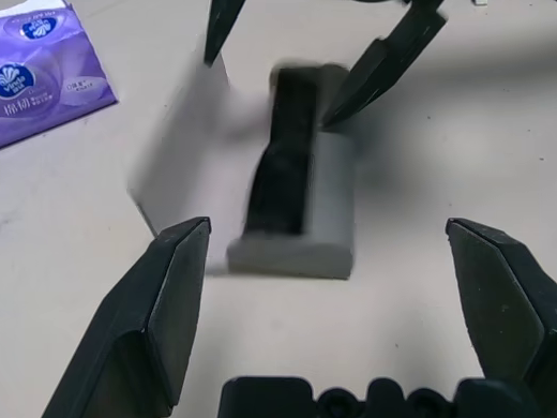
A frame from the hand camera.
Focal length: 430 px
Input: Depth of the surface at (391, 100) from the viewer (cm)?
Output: 28 cm
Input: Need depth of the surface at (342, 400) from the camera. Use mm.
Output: 60 mm
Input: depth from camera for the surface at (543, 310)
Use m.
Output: 0.08 m
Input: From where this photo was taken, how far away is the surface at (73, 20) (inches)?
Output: 12 in
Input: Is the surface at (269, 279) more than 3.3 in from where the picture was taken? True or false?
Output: true
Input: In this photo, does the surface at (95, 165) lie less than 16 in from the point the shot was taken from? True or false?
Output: true
